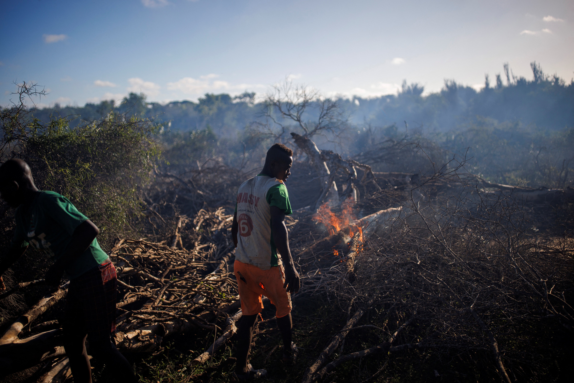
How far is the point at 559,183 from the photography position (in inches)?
339

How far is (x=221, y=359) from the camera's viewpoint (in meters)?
2.66

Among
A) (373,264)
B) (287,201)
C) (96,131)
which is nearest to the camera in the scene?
(287,201)

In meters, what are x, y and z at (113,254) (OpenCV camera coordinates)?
(-2.32, 0.84, 3.53)

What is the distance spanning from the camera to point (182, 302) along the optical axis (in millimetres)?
3162

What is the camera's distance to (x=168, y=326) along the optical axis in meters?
2.78

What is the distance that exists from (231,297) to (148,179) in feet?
14.7

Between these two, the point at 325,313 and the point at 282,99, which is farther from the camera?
the point at 282,99

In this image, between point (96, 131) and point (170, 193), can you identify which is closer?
point (96, 131)

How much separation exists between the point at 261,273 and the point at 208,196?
7293mm

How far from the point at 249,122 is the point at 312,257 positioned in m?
36.8

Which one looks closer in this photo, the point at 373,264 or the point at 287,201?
the point at 287,201

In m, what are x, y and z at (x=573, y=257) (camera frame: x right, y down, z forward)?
(3.83, 0.88, 3.53)

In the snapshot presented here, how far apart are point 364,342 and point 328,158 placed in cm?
600

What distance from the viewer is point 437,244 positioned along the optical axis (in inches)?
144

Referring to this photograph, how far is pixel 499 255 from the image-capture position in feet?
10.7

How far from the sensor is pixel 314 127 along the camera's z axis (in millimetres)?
23156

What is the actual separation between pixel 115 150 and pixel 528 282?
6927mm

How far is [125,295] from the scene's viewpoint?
304 centimetres

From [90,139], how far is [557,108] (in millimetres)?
33211

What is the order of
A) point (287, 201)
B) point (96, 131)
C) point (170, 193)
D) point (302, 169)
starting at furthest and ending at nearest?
1. point (302, 169)
2. point (170, 193)
3. point (96, 131)
4. point (287, 201)

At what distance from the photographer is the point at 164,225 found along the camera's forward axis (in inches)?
251

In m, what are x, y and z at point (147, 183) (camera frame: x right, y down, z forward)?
(-3.55, -0.21, 6.72)
